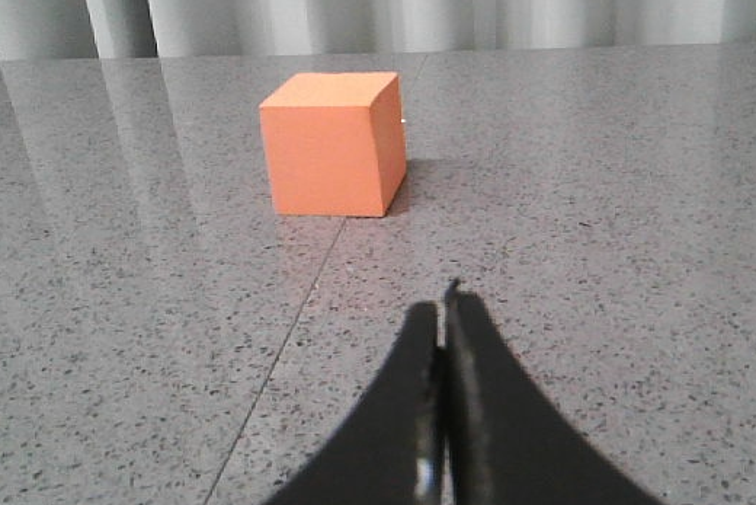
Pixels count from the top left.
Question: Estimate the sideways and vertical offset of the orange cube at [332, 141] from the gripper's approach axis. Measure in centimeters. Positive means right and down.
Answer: -5.6, 5.1

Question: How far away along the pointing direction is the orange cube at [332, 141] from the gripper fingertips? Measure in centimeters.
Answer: 24.6

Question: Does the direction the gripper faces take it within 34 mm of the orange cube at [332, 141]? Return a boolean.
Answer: False

